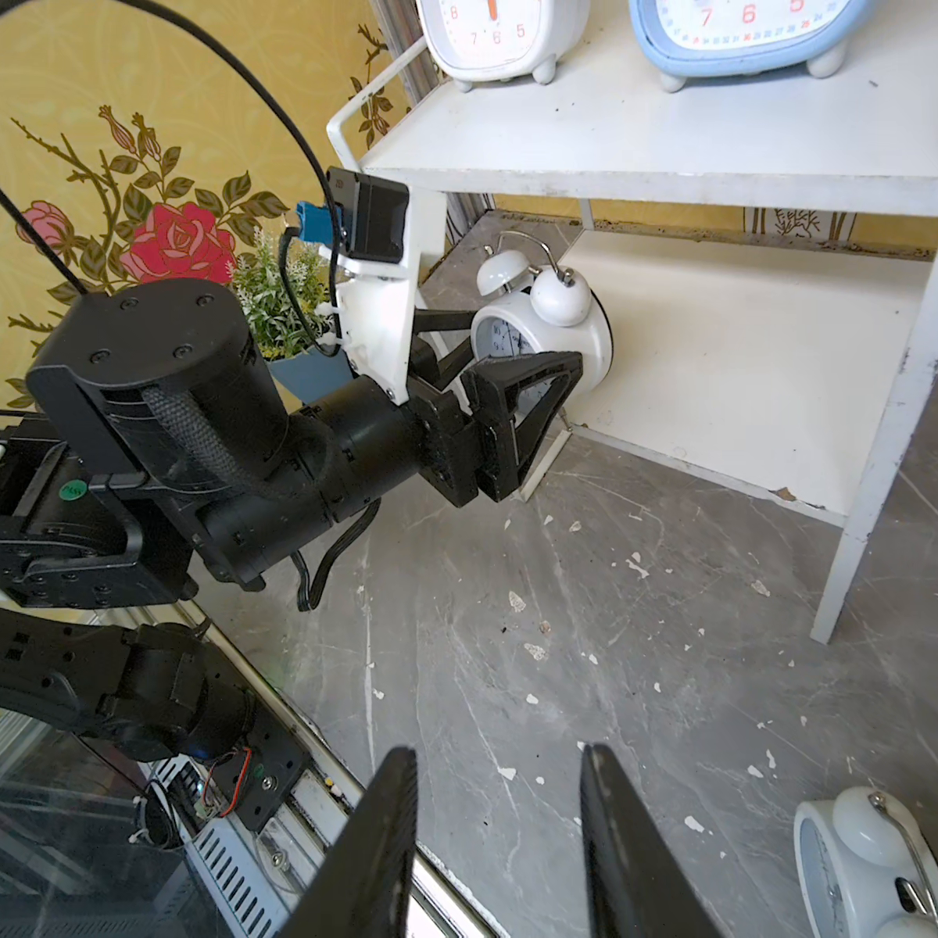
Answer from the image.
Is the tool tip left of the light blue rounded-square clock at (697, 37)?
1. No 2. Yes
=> 2. Yes
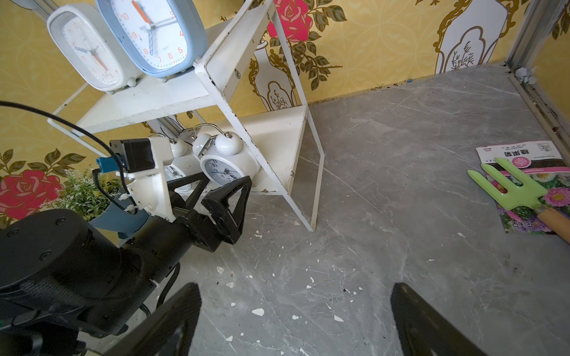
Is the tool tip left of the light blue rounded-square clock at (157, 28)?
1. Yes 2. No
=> 2. No
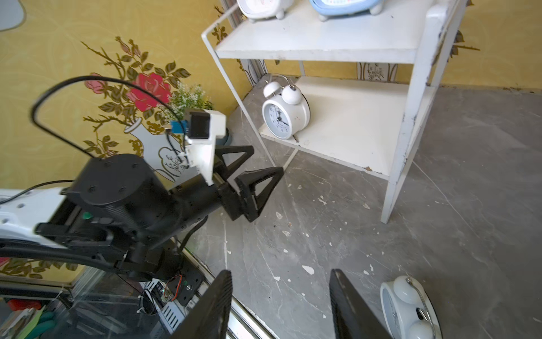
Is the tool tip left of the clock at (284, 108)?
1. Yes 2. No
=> 1. Yes
